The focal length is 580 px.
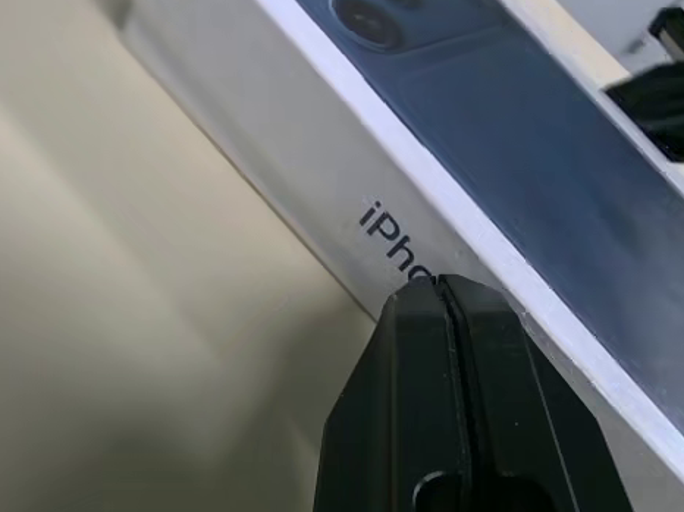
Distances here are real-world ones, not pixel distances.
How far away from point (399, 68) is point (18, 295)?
0.263 feet

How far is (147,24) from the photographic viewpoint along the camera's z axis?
0.404ft

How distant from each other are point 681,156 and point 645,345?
0.327 feet

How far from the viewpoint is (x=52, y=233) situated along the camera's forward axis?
0.10 metres

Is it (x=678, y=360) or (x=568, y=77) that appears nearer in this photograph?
(x=678, y=360)

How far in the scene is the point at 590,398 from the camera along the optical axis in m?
0.09

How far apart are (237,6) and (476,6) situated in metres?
0.09

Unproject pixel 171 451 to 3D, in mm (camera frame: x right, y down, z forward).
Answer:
(-25, 29, 86)

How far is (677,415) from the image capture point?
9.5cm

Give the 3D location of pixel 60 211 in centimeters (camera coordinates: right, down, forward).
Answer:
(-4.8, -0.8, 10.2)

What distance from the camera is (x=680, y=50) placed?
195 millimetres

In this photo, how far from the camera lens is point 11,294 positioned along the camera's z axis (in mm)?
90

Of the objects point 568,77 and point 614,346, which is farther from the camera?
point 568,77

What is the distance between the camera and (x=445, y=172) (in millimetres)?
103

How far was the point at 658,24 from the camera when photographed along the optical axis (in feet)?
0.66

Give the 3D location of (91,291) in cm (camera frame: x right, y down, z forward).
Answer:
(-4.0, 0.6, 9.7)

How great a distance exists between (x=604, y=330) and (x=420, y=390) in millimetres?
52

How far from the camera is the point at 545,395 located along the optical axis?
0.213ft

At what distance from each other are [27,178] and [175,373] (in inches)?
1.73

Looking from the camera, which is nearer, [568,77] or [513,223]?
[513,223]

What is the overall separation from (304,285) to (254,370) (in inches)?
0.80
